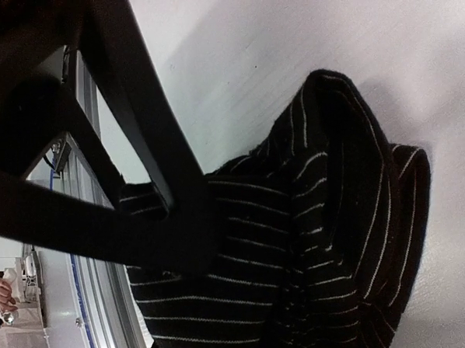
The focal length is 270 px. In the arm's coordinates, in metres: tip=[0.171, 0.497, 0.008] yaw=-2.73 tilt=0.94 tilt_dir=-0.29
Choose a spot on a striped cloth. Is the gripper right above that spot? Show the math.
Striped cloth: at (309, 256)
Spot straight below the gripper: (235, 312)
Gap right in the picture: about 0.043 m
Gap up in the picture: about 0.030 m
Picture right, in the arm's axes = (cos(yaw), sin(yaw)) = (cos(-2.73), sin(-2.73)) = (-0.916, -0.400)
Picture up, in the arm's axes = (-sin(yaw), cos(yaw)) = (0.400, -0.916)
Move = gap right * picture right + gap up * picture up = 0.043 * (-0.916, -0.400) + 0.030 * (0.400, -0.916) = (-0.027, -0.045) m
New position = tip + move = (0.171, 0.497) + (-0.027, -0.045) = (0.144, 0.452) m
Length of the move = sqrt((-0.027)^2 + (-0.045)^2) = 0.052 m
Lined up (within 0.02 m)? 0.052 >= 0.02, so no
